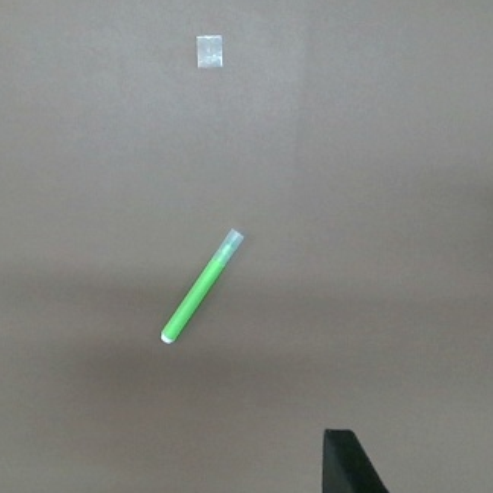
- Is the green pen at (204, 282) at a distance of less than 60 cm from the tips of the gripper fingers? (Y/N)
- Y
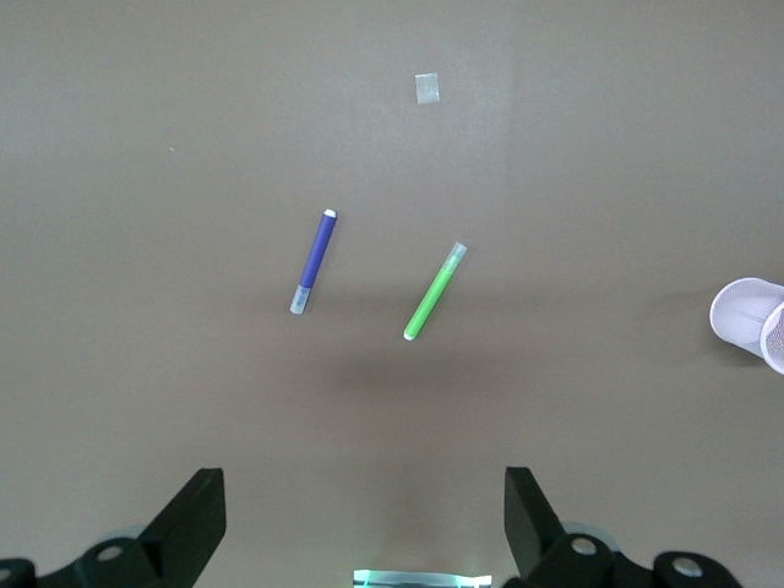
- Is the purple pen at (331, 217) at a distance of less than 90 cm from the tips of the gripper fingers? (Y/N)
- Y
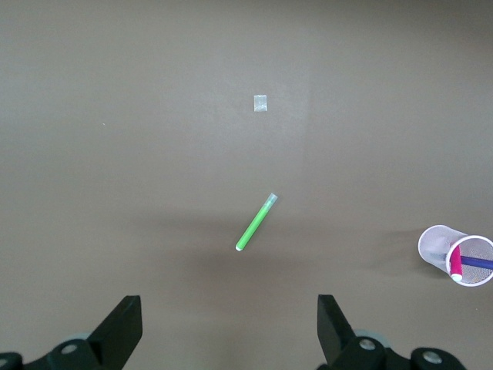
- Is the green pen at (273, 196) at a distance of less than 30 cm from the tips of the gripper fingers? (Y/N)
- N
